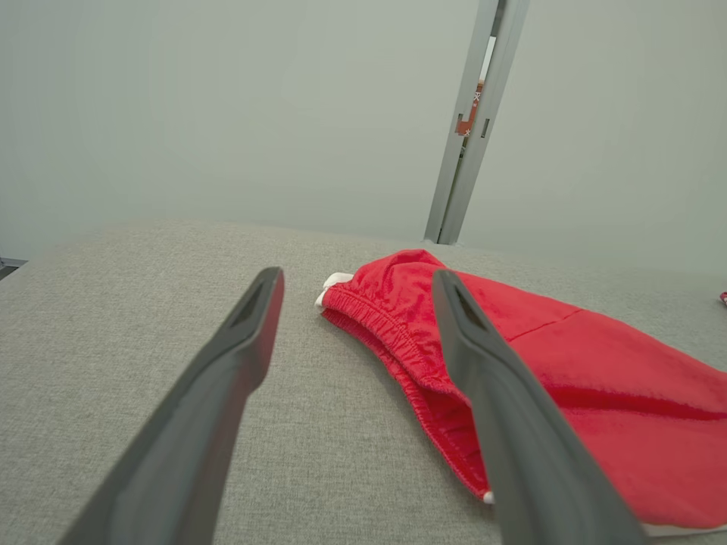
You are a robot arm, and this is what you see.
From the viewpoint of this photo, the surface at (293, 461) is 0.209 meters away.
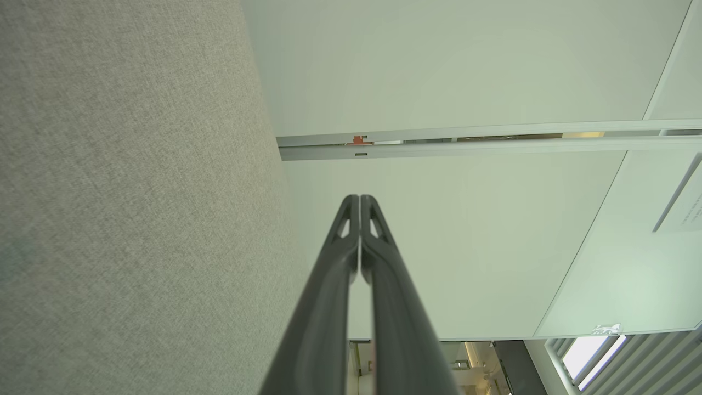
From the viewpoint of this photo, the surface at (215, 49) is 0.251 meters away.
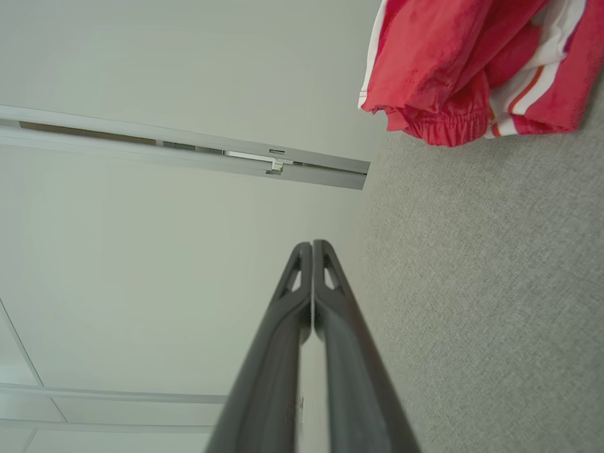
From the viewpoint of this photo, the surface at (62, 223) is 0.797 meters away.
